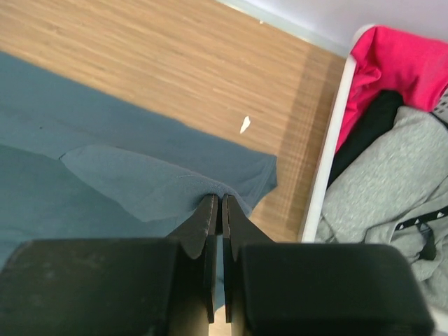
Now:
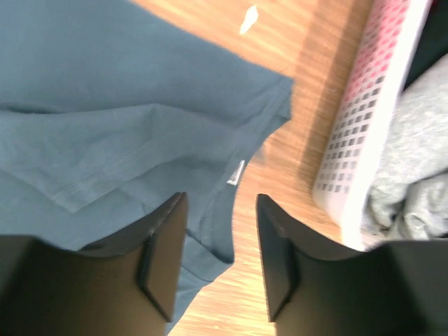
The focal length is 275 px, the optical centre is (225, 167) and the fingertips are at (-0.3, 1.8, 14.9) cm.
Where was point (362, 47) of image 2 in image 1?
[324, 136]
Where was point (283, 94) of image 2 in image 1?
[270, 169]
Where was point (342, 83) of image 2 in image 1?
[315, 160]
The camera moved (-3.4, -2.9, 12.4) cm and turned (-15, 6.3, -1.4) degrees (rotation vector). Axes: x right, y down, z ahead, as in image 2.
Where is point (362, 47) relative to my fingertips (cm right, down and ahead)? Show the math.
Match in image 1: (324, 136)
Lens distortion: small
With the camera's turn undone = (324, 136) rotated by (15, -6.3, 1.4) degrees = (298, 64)
Disparity in x = 298 − 362 = -64 px
Pixels from centre = 298 − 225 = 73 px
Depth = (focal length × move right − pixels from centre × move ahead) ÷ disparity = (275 × (-3.4) − 73 × 12.4) ÷ (-64) = (-935 − 905.2) ÷ (-64) = -1840.2 ÷ (-64) = 28.8 cm
Right of the camera ≈ 14.6 cm
Down from the camera ≈ -12.7 cm
Offset = (right, down, depth) − fingertips = (14.6, -12.7, 28.8) − (-0.3, 1.8, 14.9) = (14.9, -14.5, 13.9) cm
Between the fingers? no
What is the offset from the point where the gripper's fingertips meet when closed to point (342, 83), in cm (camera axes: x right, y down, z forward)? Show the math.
Match in image 1: (315, 160)
Lens distortion: small
With the camera's turn undone = (315, 160) rotated by (15, -6.3, 1.4) degrees = (286, 89)
Disparity in x = 286 − 342 = -56 px
Pixels from centre = 286 − 225 = 61 px
Depth = (focal length × move right − pixels from centre × move ahead) ÷ disparity = (275 × (-3.4) − 61 × 12.4) ÷ (-56) = (-935 − 756.4) ÷ (-56) = -1691.4 ÷ (-56) = 30.2 cm
Right of the camera ≈ 13.0 cm
Down from the camera ≈ -9.3 cm
Offset = (right, down, depth) − fingertips = (13.0, -9.3, 30.2) − (-0.3, 1.8, 14.9) = (13.3, -11.1, 15.3) cm
Between the fingers? no
